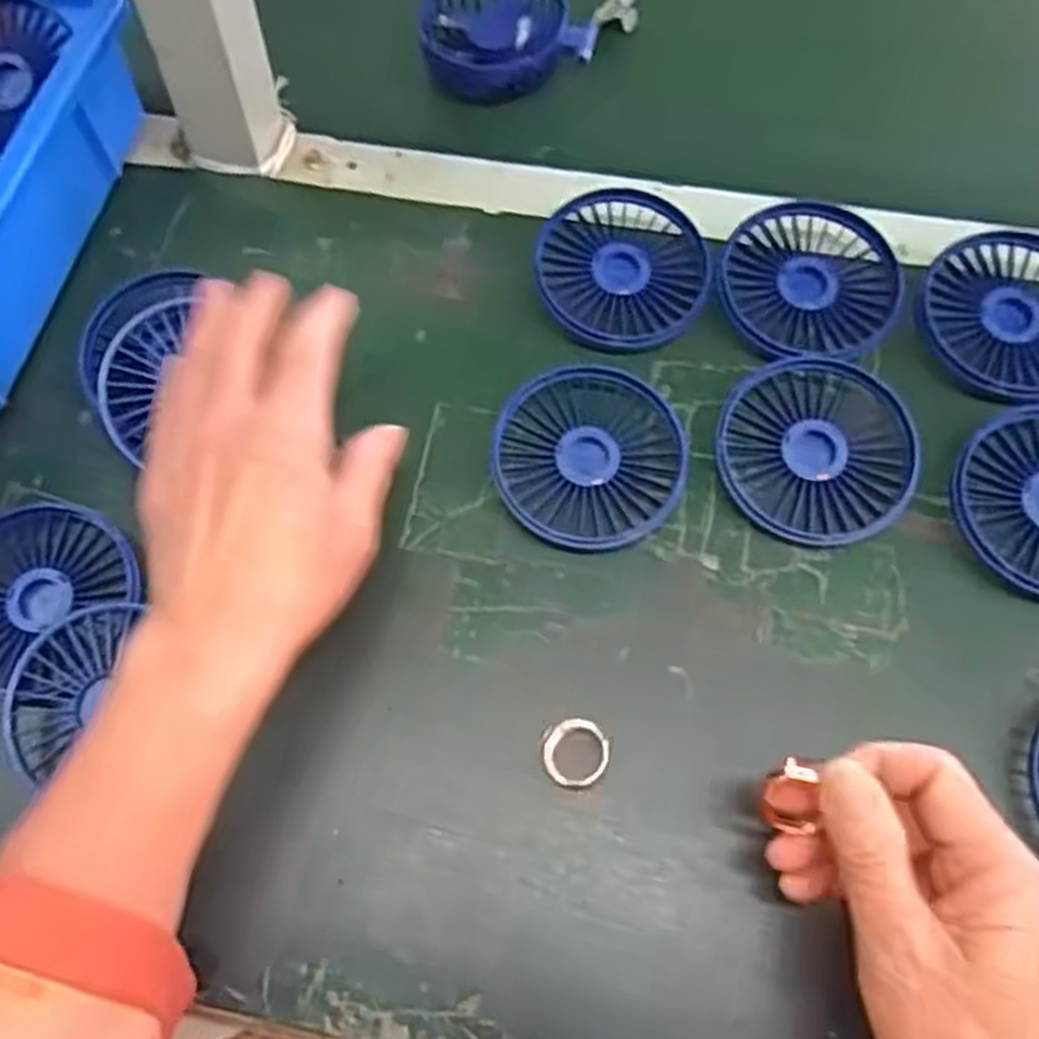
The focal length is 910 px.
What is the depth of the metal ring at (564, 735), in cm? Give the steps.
Edges: (575, 717), (575, 790)
Real size ≈ 3.0 cm
Apparent size = 790 − 717 = 73 px
Distance = focal length × real size / apparent size = 910 × 3.0 / 73 = 37.4 cm
